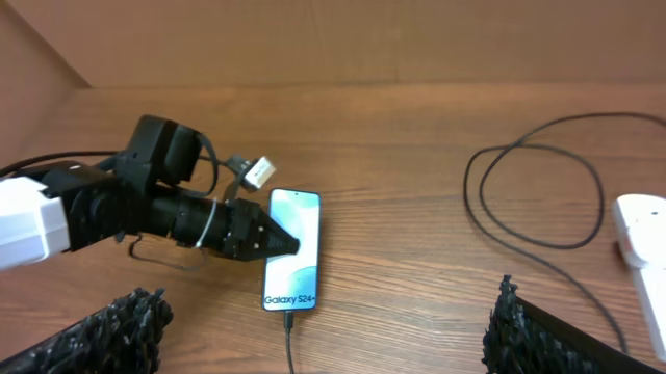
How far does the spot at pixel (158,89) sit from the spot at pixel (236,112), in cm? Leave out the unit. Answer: 26.7
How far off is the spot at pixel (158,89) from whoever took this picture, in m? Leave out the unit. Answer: 0.859
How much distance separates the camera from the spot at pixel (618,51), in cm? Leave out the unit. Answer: 55.6
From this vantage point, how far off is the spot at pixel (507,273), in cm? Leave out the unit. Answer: 46.4
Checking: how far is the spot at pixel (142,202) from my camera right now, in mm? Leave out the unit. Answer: 334
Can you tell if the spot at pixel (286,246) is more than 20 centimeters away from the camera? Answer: yes
